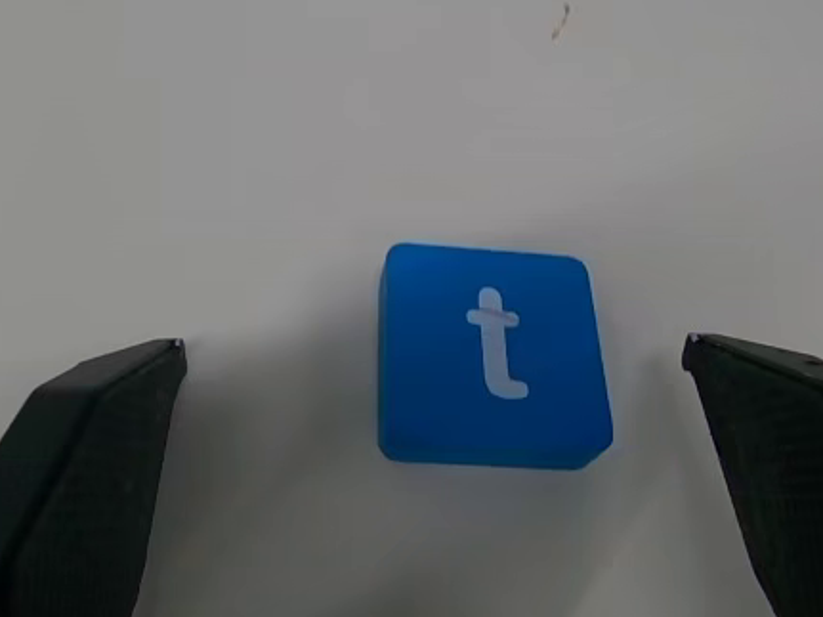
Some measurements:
Would the blue block at x=489, y=369 go between two walls 2 cm apart? -> No.
Where along the depth axis is the blue block at x=489, y=369, counting from the camera? (Unit: centimetres) Number only. -> 10.8
